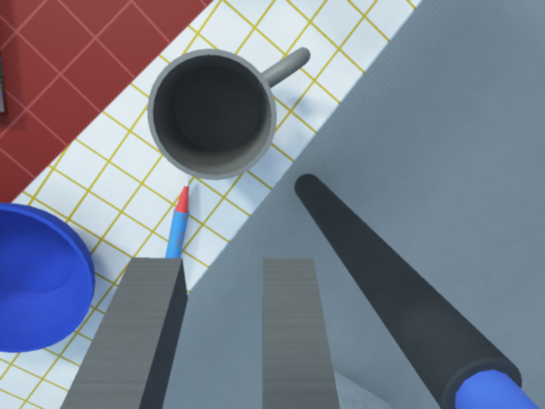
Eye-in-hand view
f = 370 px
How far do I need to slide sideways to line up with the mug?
2.6 centimetres to the left.
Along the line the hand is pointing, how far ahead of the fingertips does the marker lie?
17.2 centimetres.
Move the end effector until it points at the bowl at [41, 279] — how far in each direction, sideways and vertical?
17.7 centimetres to the left; 14.4 centimetres down.
